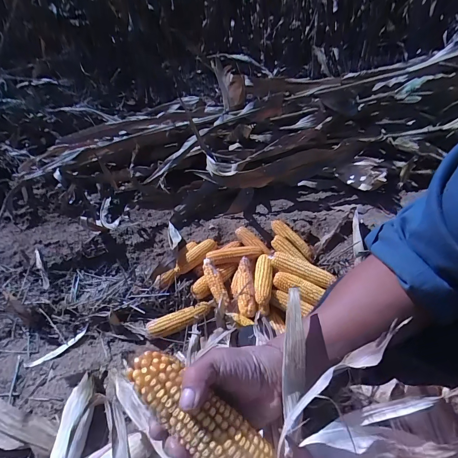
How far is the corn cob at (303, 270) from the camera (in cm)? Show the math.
Endpoints: (271, 257), (333, 282)
Real size ≈ 19.1 cm
Apparent size = √((333 - 271)² + (282 - 257)²) = 67 px
Focal length ≈ 300 px
Depth = focal length · real size / apparent size = 300 · 19.1 / 67 = 85.5 cm
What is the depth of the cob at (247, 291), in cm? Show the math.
Endpoints: (242, 257), (248, 318)
Real size ≈ 17.6 cm
Apparent size = √((248 - 242)² + (318 - 257)²) = 61 px
Depth = focal length · real size / apparent size = 300 · 17.6 / 61 = 86.6 cm
